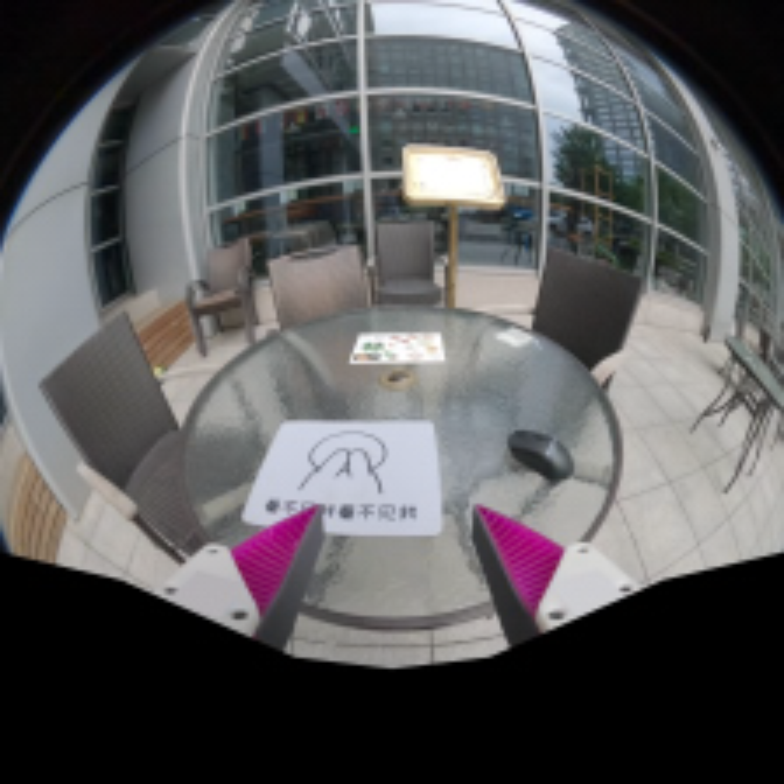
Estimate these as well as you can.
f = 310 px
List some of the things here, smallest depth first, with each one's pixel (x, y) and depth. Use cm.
1. black computer mouse: [540, 453], 38.9 cm
2. small white card: [379, 477], 42.2 cm
3. black metal table: [498, 376], 62.5 cm
4. small white card: [372, 348], 75.9 cm
5. gold sign stand: [432, 176], 105.8 cm
6. brown wicker chair: [589, 309], 110.9 cm
7. brown wicker chair: [309, 285], 149.6 cm
8. wooden bench: [166, 334], 244.3 cm
9. brown wicker chair: [404, 260], 254.8 cm
10. brown wicker chair: [225, 285], 270.9 cm

